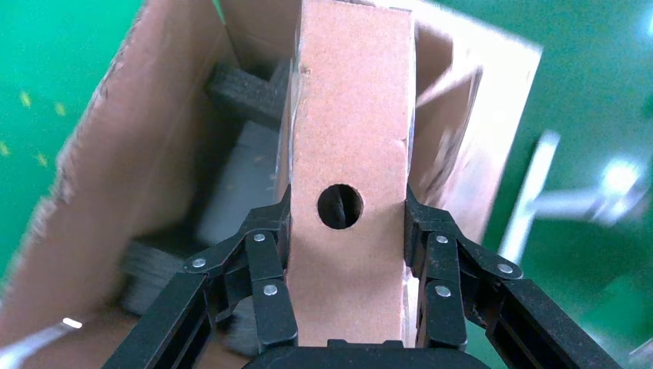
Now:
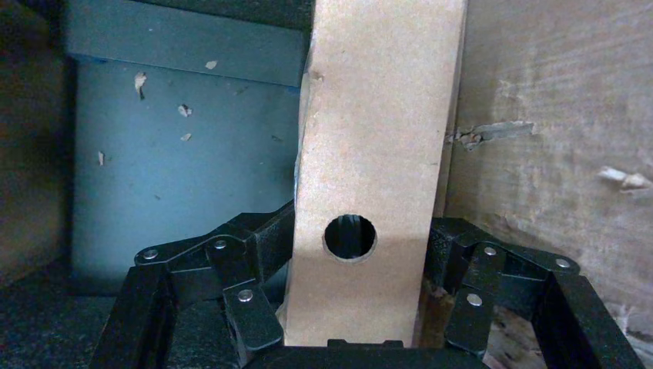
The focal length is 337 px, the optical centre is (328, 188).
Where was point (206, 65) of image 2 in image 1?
hidden
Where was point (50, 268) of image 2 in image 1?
[199, 227]
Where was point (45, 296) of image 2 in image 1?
[196, 238]
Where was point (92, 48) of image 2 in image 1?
[258, 139]
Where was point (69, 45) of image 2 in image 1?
[250, 135]
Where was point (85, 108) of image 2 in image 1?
[244, 161]
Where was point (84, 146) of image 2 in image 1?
[236, 176]
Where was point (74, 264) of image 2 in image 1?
[209, 229]
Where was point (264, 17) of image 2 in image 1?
hidden
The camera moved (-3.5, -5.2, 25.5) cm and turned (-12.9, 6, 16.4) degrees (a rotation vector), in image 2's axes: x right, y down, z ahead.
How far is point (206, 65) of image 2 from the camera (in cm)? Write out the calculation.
Match in image 1: hidden, so can't triangulate
Depth by eye ≈ 23.7 cm
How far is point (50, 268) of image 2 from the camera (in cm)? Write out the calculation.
Match in image 1: (199, 227)
Lens distortion: small
With the camera's turn undone = (199, 227) rotated by (12.9, -6, -16.4) degrees = (165, 193)
Shift in x = 165 - 50 = 115 px
Pixels from centre = 165 - 328 = -163 px
Depth = (focal length · move right - pixels from centre · move ahead) / shift = (337 · (-3.5) - (-163) · 25.5) / 115 = (-1179.5 - (-4156.5)) / 115 = 2977 / 115 = 25.9 cm
